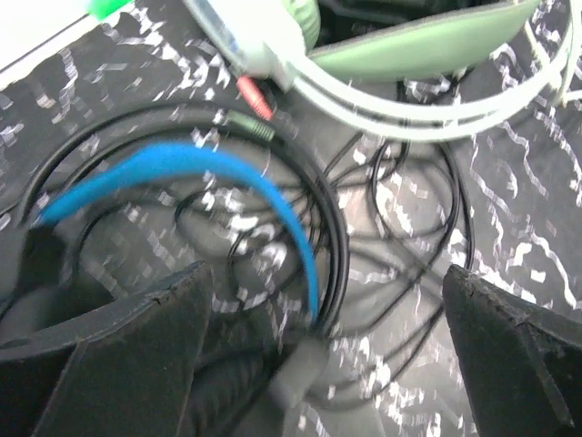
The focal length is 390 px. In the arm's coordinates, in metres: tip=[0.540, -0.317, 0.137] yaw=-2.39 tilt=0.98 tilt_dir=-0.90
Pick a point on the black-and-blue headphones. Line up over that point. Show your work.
Black-and-blue headphones: at (182, 164)
Where the gripper would land: (312, 267)
Offset right in the image: about -0.074 m
Offset up in the image: about 0.058 m
Image right, in the arm's axes = (cos(yaw), sin(yaw)) = (cos(-2.39), sin(-2.39)) = (-0.731, -0.683)
Image up, in the arm's axes = (-sin(yaw), cos(yaw)) = (0.683, -0.731)
Move = offset right * image right + offset up * image up = -0.074 * (-0.731, -0.683) + 0.058 * (0.683, -0.731) = (0.094, 0.008) m
Goal = tip + move = (0.540, -0.317) + (0.094, 0.008) = (0.634, -0.309) m
Distance to move = sqrt(0.094^2 + 0.008^2) = 0.094 m
Lined up to begin with (within 0.02 m)? 0.094 >= 0.02, so no
